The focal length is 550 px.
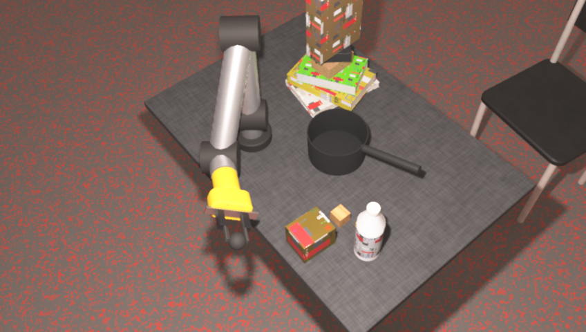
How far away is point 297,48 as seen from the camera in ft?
6.10

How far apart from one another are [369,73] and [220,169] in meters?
0.61

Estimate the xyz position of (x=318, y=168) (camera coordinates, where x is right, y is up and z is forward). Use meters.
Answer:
(0.073, -0.007, 1.550)

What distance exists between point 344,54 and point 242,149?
1.316 ft

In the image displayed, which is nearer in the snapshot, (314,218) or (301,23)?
(314,218)

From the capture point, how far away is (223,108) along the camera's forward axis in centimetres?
138.0

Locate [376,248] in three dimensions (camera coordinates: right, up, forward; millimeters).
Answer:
(205, -202, 1346)

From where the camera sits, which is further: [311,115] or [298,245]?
[311,115]

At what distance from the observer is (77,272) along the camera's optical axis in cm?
237.2

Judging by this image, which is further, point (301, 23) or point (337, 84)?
point (301, 23)

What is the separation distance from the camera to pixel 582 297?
223.4 cm

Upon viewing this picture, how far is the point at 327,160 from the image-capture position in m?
1.49

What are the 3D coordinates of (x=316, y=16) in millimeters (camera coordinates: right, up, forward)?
(61, 392, 1446)

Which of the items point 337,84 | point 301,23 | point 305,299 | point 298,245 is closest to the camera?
point 298,245

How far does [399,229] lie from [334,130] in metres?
0.37

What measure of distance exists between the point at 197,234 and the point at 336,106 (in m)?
1.06

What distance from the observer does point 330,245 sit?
1417 mm

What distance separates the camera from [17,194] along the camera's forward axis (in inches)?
103.12

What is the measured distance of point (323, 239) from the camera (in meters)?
1.36

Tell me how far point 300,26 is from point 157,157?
1148 millimetres

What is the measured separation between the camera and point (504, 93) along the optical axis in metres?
2.28

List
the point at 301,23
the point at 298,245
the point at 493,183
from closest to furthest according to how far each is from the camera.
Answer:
1. the point at 298,245
2. the point at 493,183
3. the point at 301,23

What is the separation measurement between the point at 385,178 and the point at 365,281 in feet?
1.04
